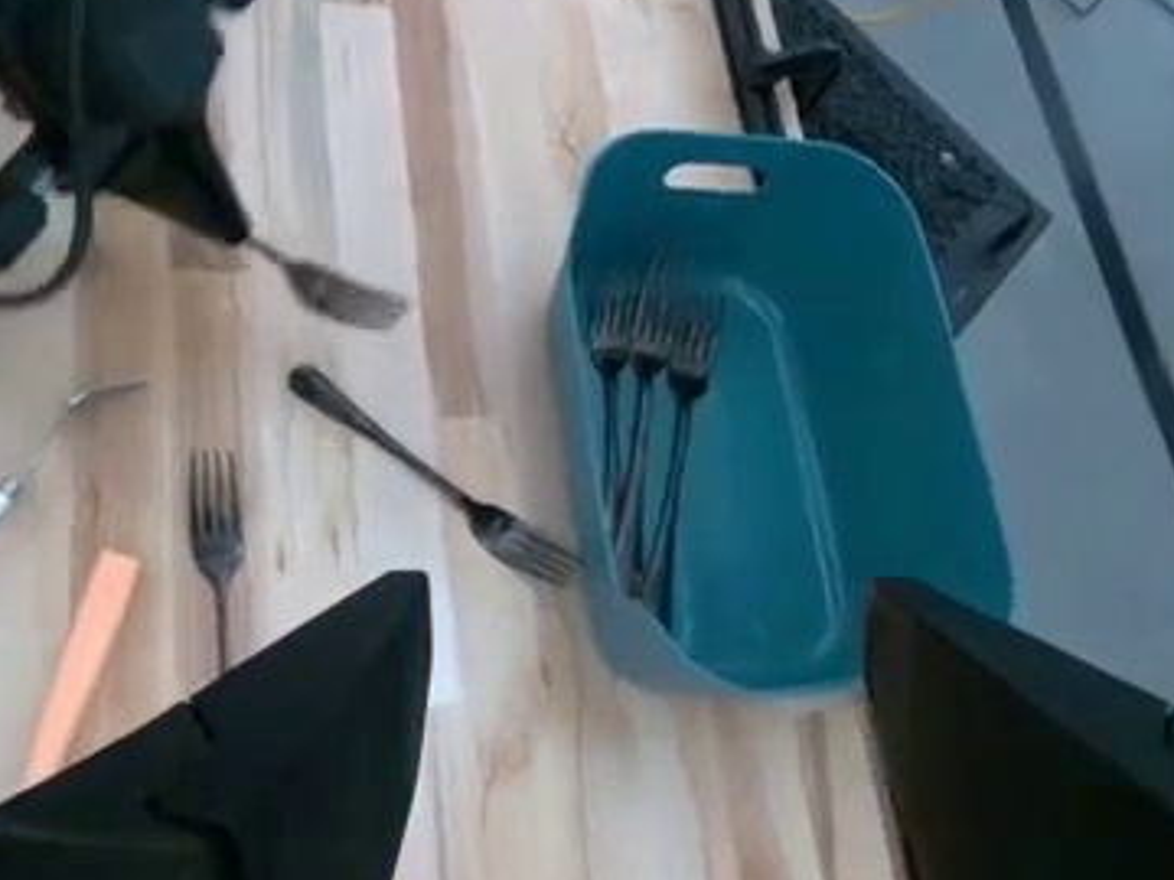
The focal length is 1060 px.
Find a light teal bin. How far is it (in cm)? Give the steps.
Location: (839, 497)
Endpoints: (736, 137), (812, 692)
Span in the image = sqrt((812 - 736)^2 + (692 - 137)^2) = 560 px
Real span ≈ 28.7 cm
Depth = focal length * real span / span in the image = 1060 * 28.7 / 560 = 54.3 cm
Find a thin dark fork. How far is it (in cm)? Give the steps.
Location: (216, 470)
Endpoints: (216, 451), (216, 643)
Span in the image = 643 - 451 = 192 px
Real span ≈ 9.3 cm
Depth = focal length * real span / span in the image = 1060 * 9.3 / 192 = 51.3 cm
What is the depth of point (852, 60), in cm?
114.3
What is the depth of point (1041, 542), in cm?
168.9
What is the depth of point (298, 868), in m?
0.069
